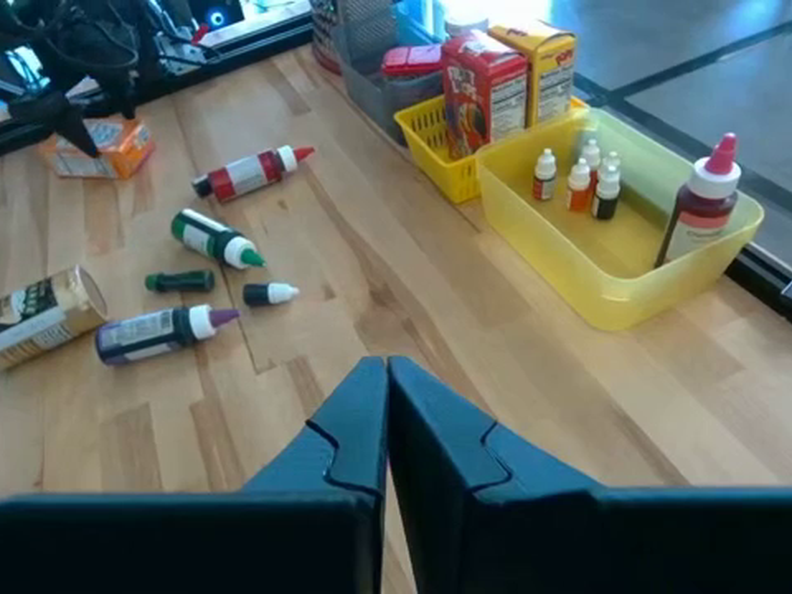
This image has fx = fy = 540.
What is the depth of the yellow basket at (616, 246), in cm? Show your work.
Actual size ≈ 18.9 cm
Edges: (537, 127), (700, 290)
Size in pixels = √((700 - 537)² + (290 - 127)²) = 231 px
Distance from the camera = focal length · actual size / size in pixels = 540 · 18.9 / 231 = 44.2 cm
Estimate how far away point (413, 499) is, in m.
0.085
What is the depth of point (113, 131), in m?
0.663
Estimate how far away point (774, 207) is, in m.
1.546
